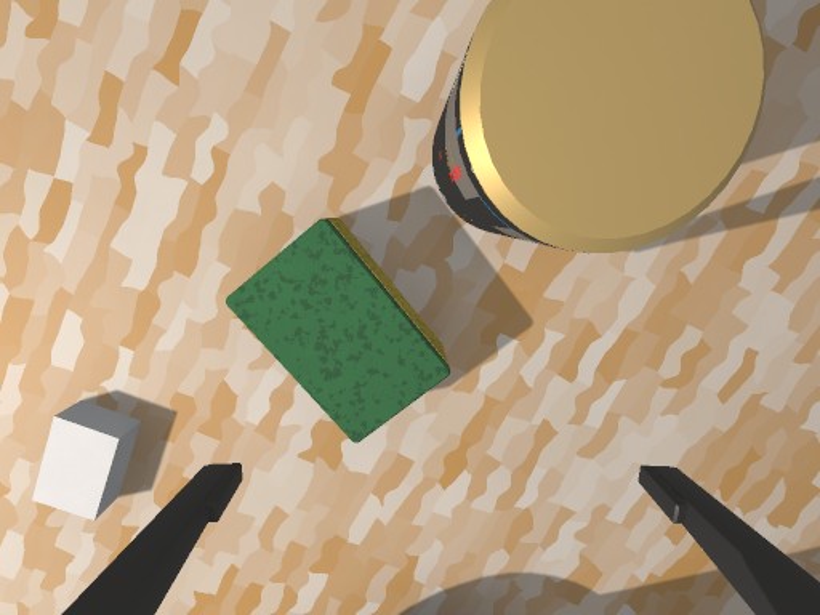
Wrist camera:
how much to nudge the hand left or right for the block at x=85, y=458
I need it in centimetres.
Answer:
Maybe 17.4 centimetres left.
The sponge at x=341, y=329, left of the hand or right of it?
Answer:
Left!
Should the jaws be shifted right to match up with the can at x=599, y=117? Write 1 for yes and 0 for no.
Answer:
1
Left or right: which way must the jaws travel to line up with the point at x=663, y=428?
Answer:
Going by the photo, right.
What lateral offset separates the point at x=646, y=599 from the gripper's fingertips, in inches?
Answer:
About 5.6 inches right.
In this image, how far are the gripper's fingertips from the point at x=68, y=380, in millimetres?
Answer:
About 228 millimetres.
